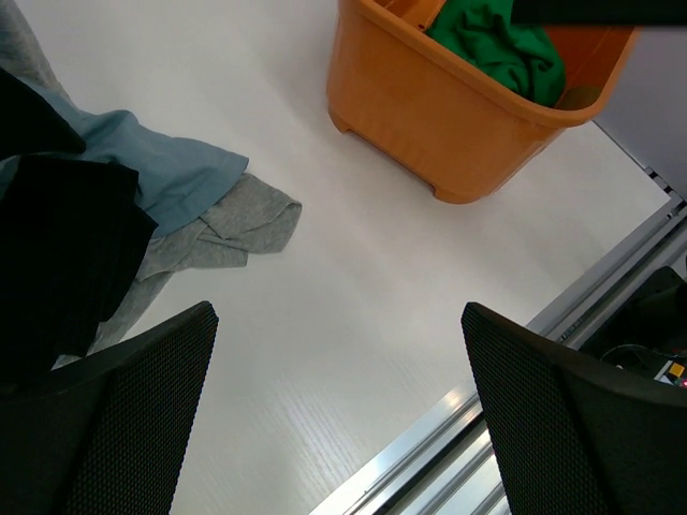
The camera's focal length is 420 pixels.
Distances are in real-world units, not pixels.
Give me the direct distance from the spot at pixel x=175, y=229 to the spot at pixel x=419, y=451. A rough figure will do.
29 cm
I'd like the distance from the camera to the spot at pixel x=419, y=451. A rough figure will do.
36 cm
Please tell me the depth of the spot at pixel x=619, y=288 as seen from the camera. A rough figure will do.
49 cm
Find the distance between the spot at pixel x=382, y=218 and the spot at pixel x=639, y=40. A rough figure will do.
49 cm
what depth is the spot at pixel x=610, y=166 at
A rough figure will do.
59 cm
